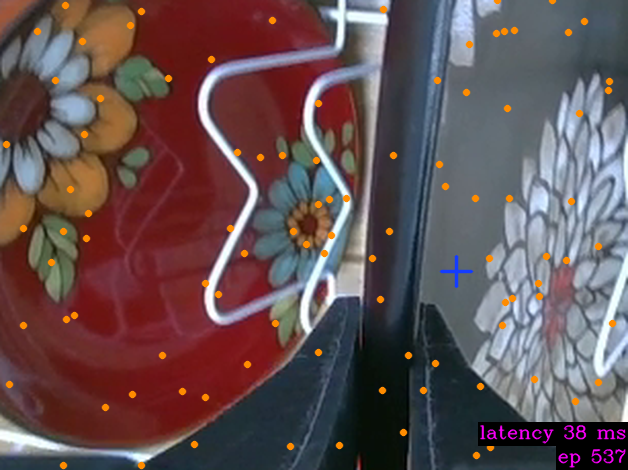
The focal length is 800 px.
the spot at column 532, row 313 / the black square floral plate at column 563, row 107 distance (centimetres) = 5.3
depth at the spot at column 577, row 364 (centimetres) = 23.4
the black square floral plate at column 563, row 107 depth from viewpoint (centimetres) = 19.2
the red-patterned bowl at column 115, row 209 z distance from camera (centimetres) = 24.9
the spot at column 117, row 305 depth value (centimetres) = 25.6
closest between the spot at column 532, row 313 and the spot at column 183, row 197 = spot at column 532, row 313
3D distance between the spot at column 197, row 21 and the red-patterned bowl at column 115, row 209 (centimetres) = 6.1
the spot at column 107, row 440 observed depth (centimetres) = 25.6
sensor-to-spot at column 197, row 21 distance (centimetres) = 24.6
